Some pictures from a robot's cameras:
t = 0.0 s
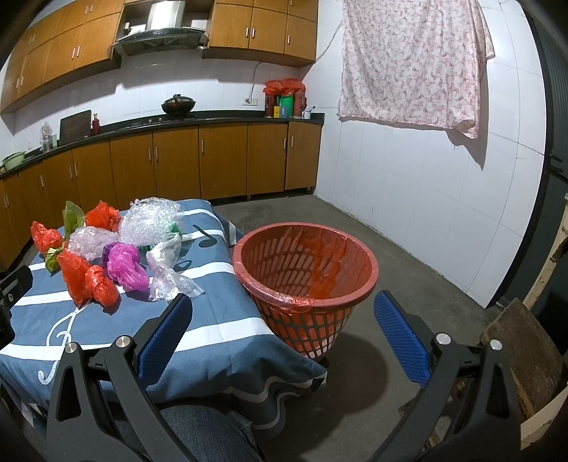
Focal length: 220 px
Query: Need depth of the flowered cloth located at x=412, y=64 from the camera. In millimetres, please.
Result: 908 mm
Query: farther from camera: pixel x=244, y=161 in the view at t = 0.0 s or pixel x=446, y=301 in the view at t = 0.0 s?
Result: pixel x=244, y=161 in the view at t = 0.0 s
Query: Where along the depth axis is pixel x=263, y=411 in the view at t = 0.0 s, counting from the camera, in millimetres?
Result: 250 mm
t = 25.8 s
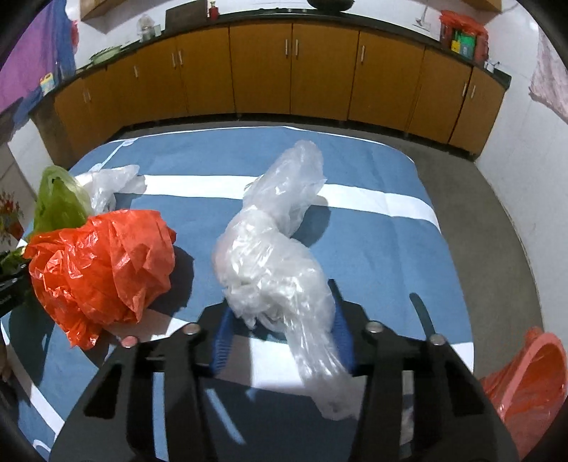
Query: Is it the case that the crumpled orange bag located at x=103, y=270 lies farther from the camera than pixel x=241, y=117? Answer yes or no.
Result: no
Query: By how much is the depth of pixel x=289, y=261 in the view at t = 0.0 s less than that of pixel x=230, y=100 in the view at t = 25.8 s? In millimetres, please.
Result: 681 mm
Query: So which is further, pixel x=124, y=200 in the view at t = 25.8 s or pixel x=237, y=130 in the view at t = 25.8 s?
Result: pixel x=237, y=130 in the view at t = 25.8 s
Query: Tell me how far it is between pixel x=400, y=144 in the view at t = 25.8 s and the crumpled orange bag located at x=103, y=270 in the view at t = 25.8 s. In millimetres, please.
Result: 1549 mm
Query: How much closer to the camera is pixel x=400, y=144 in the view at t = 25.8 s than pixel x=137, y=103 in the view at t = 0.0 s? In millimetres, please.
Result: 270 mm
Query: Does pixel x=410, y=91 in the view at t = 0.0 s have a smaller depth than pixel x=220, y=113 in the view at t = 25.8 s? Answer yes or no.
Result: yes
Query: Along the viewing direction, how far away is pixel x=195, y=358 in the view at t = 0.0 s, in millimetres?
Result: 200 mm
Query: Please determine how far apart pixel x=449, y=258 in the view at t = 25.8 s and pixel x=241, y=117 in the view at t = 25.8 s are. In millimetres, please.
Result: 1545 mm
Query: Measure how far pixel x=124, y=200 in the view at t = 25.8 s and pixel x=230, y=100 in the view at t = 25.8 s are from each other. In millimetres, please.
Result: 1356 mm
